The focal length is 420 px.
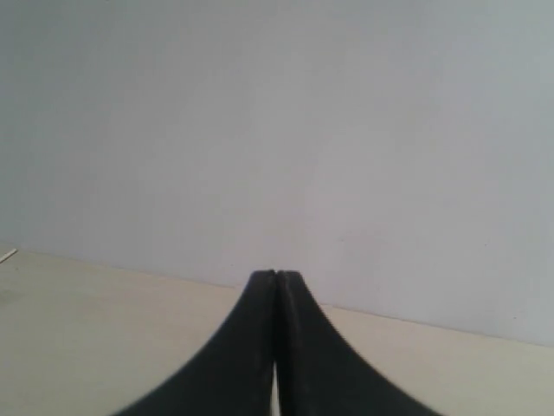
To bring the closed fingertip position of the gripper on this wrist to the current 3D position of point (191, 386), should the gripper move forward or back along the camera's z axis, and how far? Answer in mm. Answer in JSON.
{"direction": "back", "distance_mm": 54}

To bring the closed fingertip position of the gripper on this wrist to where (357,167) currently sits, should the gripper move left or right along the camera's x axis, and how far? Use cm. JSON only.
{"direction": "right", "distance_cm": 12.5}

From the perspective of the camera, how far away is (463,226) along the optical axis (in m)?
0.689

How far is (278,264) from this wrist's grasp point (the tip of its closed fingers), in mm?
598

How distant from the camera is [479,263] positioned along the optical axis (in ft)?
2.325

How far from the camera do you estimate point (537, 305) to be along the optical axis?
0.733 m

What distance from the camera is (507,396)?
59.7cm

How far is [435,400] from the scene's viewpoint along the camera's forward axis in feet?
1.828

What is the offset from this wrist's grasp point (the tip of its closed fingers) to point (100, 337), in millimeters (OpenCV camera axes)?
(-221, 155, 420)

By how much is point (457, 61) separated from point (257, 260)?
1.399ft

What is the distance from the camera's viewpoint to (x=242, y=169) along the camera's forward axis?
65.6 cm

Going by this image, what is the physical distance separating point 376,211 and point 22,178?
550 millimetres

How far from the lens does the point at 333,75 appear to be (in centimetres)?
61.4

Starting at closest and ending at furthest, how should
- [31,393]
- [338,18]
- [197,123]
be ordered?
1. [31,393]
2. [338,18]
3. [197,123]

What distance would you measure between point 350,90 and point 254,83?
0.139 meters

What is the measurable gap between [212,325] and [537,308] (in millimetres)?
551

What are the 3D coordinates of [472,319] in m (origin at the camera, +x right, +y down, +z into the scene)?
(0.339, 0.225, 0.742)

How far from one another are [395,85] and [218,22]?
265mm

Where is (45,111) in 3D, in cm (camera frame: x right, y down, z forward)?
(-33.3, -11.2, 62.3)

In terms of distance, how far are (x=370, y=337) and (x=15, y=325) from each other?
1.614 ft

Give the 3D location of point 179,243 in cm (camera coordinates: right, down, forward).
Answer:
(-15.6, 9.0, 69.5)

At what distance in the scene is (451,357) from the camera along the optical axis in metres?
0.663

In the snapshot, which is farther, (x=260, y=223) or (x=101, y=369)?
(x=260, y=223)

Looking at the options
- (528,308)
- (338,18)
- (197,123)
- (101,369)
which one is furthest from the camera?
(528,308)

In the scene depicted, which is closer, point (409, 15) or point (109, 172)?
point (409, 15)

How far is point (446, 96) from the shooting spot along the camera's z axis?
0.625m

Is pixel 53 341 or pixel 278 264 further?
pixel 278 264
